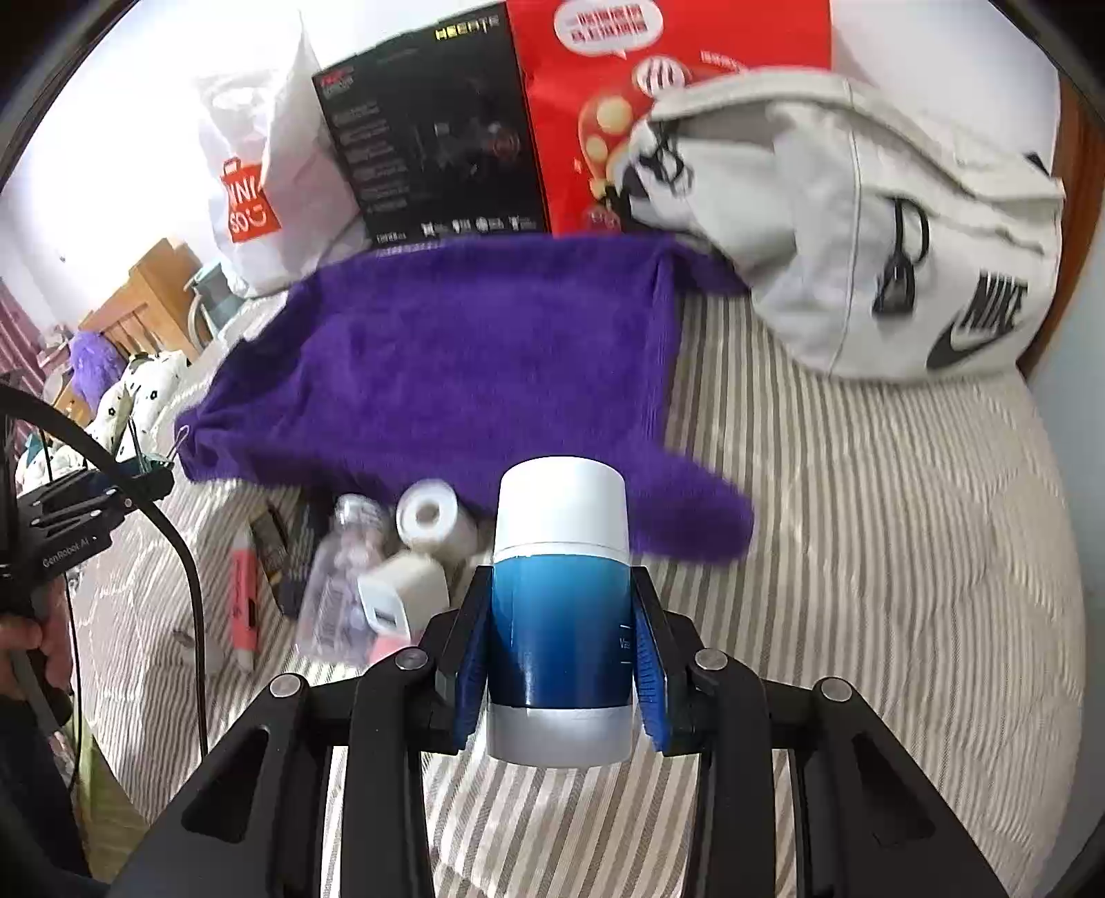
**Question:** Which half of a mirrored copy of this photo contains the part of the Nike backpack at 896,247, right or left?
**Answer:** left

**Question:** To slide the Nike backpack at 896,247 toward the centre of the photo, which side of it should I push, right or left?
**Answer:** right

